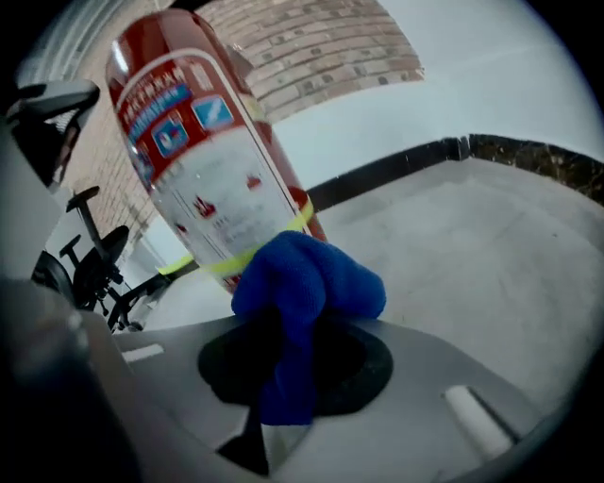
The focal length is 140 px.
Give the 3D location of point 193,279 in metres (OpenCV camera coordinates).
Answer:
(-0.458, 0.188, 0.518)

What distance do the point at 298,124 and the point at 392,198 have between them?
1.207 ft

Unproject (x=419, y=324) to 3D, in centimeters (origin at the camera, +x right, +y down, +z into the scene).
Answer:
(13.1, 9.8, 11.4)

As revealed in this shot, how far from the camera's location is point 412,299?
0.141 meters

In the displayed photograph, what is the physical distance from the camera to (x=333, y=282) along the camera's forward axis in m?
0.087

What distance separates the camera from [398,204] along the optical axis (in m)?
0.313

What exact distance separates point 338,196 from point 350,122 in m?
0.253

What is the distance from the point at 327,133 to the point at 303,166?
13.5 cm

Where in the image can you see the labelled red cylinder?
(212, 151)

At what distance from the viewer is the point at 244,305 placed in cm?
9.6

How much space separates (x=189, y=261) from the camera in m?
0.609

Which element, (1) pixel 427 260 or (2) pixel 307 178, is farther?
(2) pixel 307 178

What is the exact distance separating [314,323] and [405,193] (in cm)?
41.5

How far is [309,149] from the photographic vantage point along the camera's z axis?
41.7cm

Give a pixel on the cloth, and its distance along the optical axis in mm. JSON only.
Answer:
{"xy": [302, 284], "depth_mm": 82}

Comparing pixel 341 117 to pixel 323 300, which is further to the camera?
pixel 341 117

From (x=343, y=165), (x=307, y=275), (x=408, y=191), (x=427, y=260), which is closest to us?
(x=307, y=275)

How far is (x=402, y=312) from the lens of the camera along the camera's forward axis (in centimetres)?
13.6

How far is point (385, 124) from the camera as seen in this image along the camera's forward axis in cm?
35.8
